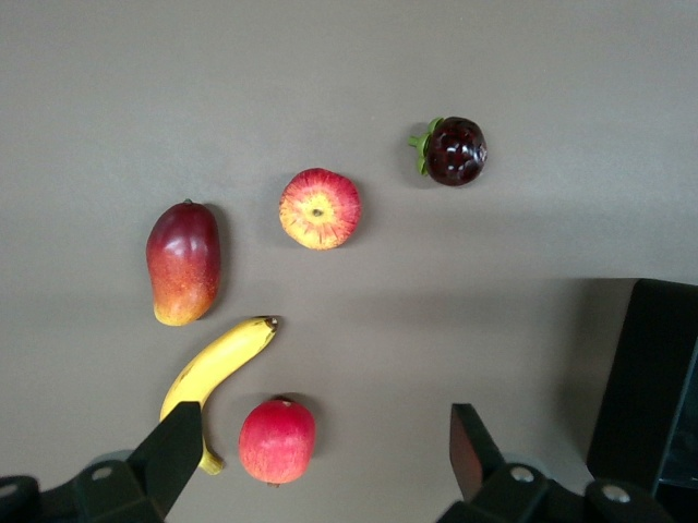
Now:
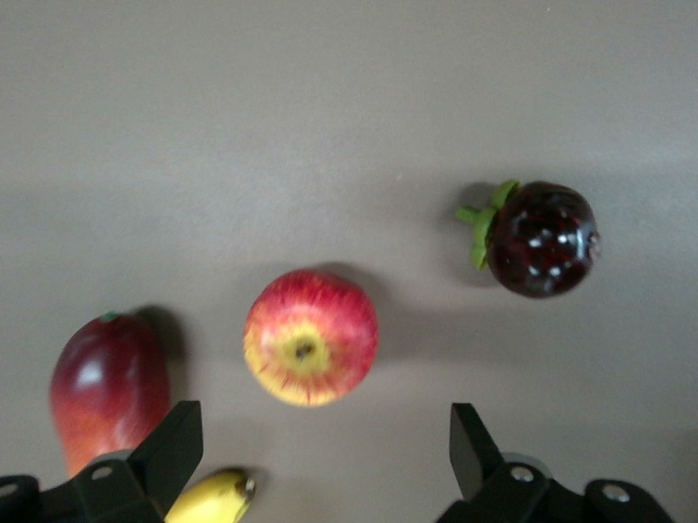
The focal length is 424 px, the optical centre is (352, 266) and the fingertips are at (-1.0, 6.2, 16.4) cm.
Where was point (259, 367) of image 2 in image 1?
[290, 222]
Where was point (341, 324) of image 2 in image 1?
[340, 193]
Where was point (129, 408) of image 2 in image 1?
[198, 261]
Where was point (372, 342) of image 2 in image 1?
[358, 207]
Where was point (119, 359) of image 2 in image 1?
[193, 228]
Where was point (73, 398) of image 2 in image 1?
[162, 252]
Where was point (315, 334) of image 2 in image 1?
[325, 200]
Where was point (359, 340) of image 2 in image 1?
[350, 204]
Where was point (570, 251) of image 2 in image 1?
[470, 154]
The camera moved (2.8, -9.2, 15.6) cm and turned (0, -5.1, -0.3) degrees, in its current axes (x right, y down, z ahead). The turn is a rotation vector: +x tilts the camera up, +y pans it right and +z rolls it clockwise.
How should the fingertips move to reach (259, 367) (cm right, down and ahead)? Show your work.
In image 1: (290, 222)
Lens distortion: small
Corrected for the turn = (290, 222) rotated by (0, 5.1, 0.3) degrees = (328, 222)
Shift in y = 222 - 367 = -145 px
Pixels from centre = 222 - 266 = -44 px
Depth = (focal length · move down - pixels from centre · move ahead) / shift = (424 · (-9.2) - (-44) · 15.6) / (-145) = (-3900.8 - (-686.4)) / (-145) = -3214.4 / (-145) = 22.2 cm
Right of the camera = (x - centre x) · depth / focal length = (259 - 352) · 22.2 / 424 = -4.9 cm
Down from the camera = (y - centre y) · depth / focal length = (367 - 266) · 22.2 / 424 = 5.3 cm
Offset = (right, down, depth) - fingertips = (-4.9, 5.3, 22.2) - (-1.0, 6.2, 16.4) = (-3.9, -0.9, 5.8) cm
Would closing now pinch that exact spot? no
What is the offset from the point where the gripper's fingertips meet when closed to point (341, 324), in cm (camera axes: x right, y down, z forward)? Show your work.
In image 1: (340, 193)
Lens distortion: small
Corrected for the turn = (340, 193) rotated by (0, 5.1, 0.3) degrees = (378, 193)
Shift in y = 193 - 324 = -131 px
Pixels from centre = 193 - 266 = -73 px
Depth = (focal length · move down - pixels from centre · move ahead) / shift = (424 · (-9.2) - (-73) · 15.6) / (-131) = (-3900.8 - (-1138.8)) / (-131) = -2762 / (-131) = 21.1 cm
Right of the camera = (x - centre x) · depth / focal length = (341 - 352) · 21.1 / 424 = -0.5 cm
Down from the camera = (y - centre y) · depth / focal length = (324 - 266) · 21.1 / 424 = 2.9 cm
Offset = (right, down, depth) - fingertips = (-0.5, 2.9, 21.1) - (-1.0, 6.2, 16.4) = (0.5, -3.3, 4.7) cm
Would closing now pinch that exact spot? no
